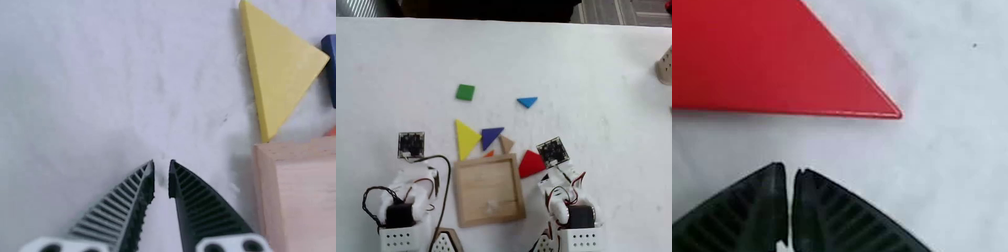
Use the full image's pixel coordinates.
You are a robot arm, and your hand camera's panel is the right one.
What's the camera depth reading for the surface at (x=763, y=135)? Answer: around 5.4 inches
Please determine how far apart the large red triangle at (x=708, y=38) and the surface at (x=680, y=118) are. Answer: around 0.8 inches
Give the 3D distance separating the surface at (x=763, y=135) and the surface at (x=926, y=200). Answer: around 1.8 inches
